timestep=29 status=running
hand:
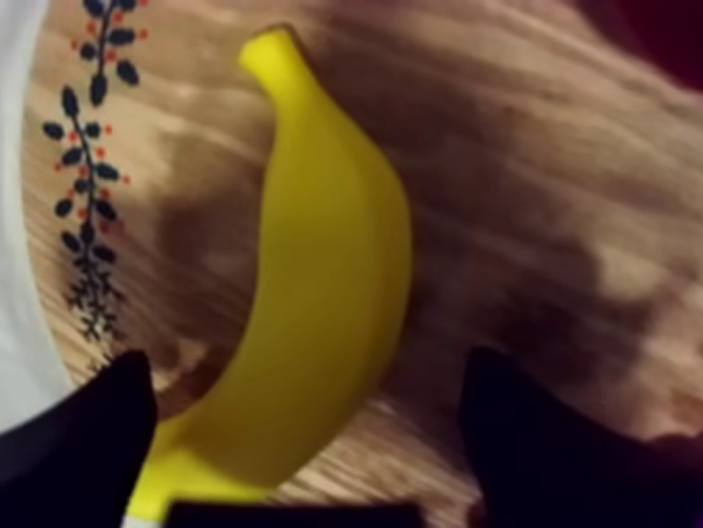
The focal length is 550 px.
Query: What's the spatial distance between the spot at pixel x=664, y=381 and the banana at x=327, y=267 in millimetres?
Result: 101
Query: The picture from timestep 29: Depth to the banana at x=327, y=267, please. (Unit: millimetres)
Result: 106
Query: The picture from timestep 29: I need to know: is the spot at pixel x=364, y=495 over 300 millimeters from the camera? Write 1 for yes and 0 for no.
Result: 0
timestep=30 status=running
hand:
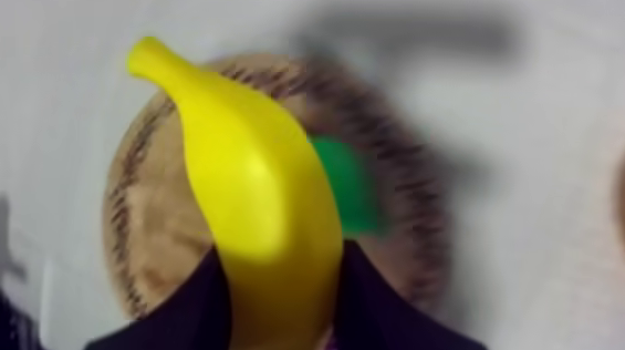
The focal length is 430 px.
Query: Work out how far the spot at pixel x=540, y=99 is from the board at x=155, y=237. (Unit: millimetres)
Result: 346
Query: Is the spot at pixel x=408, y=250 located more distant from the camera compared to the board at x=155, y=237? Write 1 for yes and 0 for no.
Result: 0
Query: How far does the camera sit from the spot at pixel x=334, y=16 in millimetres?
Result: 317
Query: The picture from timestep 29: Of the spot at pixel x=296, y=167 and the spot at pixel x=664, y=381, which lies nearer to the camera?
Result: spot at pixel x=296, y=167
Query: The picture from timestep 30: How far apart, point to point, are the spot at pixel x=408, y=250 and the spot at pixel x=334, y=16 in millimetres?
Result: 187
